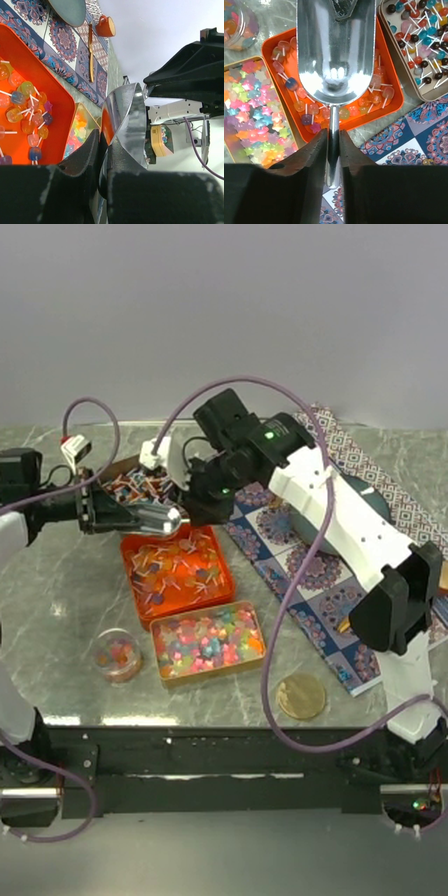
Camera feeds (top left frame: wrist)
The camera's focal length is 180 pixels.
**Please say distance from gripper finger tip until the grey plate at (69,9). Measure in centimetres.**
43.0

